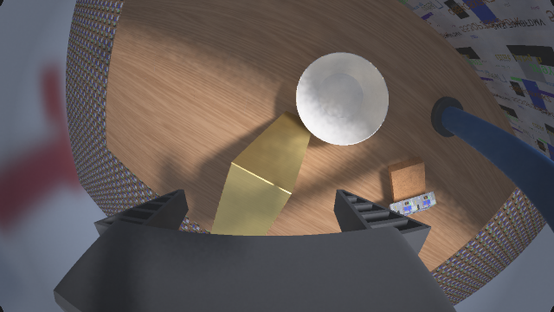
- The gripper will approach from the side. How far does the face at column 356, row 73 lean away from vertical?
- Approximately 35°
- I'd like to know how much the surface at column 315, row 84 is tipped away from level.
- Approximately 56°
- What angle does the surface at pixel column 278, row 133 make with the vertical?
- Approximately 0°
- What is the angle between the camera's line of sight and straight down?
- Approximately 29°
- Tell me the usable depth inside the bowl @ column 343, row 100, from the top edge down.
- Approximately 68 mm
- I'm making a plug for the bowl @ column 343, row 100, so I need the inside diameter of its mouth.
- Approximately 161 mm
